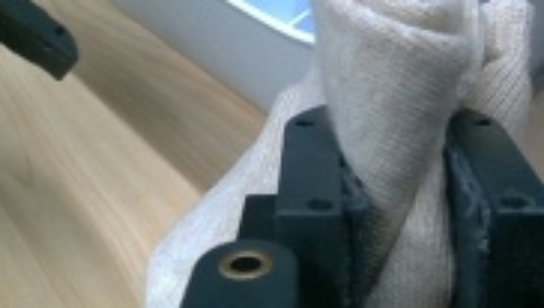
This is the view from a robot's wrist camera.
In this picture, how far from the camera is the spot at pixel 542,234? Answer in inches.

That's 2.8 inches.

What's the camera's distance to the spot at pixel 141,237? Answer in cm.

Maybe 26.9 centimeters.

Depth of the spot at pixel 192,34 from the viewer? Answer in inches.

Roughly 11.3 inches.

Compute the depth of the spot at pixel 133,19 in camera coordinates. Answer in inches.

I'd say 14.2 inches.

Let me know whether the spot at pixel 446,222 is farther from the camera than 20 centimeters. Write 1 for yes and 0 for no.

0

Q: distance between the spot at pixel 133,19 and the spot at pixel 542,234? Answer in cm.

Straight line: 32.0 centimeters.

